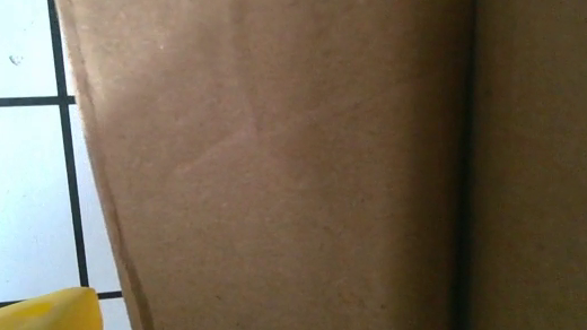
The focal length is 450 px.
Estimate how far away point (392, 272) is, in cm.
6.3
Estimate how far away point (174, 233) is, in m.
0.061
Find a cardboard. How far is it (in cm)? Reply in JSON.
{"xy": [266, 24], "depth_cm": 5.2}
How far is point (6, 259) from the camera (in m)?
0.212
